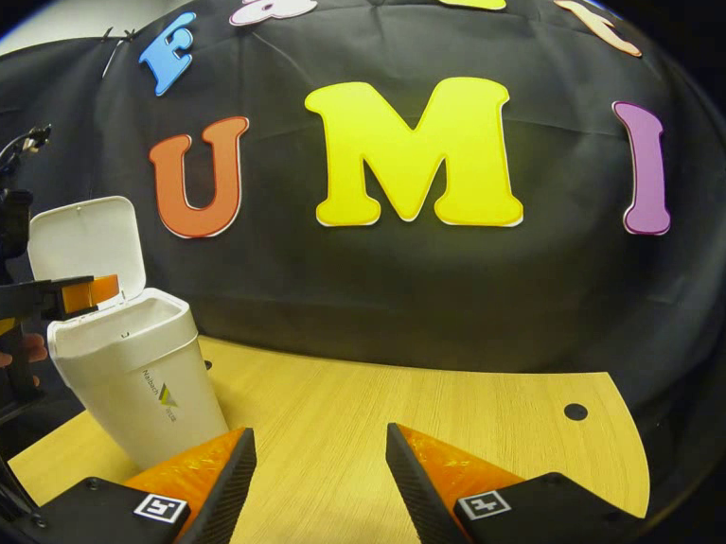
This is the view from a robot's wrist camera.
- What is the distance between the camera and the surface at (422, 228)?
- The depth is 484 millimetres.
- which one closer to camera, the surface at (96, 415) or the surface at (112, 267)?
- The surface at (96, 415) is in front.
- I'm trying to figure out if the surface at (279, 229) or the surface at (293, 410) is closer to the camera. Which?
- The closer one is the surface at (293, 410).
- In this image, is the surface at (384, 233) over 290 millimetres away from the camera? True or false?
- True.
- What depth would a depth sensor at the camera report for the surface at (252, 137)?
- It's 508 millimetres away.
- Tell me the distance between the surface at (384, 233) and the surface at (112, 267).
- That's roughly 454 millimetres.
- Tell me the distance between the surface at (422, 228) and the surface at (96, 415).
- ~555 millimetres
